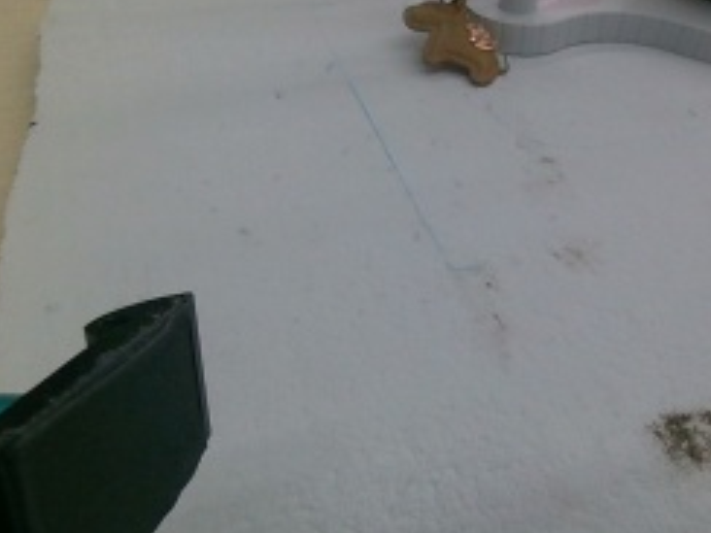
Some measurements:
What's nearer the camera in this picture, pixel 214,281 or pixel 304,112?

Pixel 214,281, it seems.

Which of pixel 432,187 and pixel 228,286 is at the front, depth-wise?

The closer one is pixel 228,286.

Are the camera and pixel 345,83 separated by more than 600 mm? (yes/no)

no

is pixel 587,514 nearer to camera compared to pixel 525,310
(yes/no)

yes

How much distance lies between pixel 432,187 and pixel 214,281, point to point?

roughly 87 mm

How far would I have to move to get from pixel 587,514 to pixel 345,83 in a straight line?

Roughly 216 mm in a straight line.

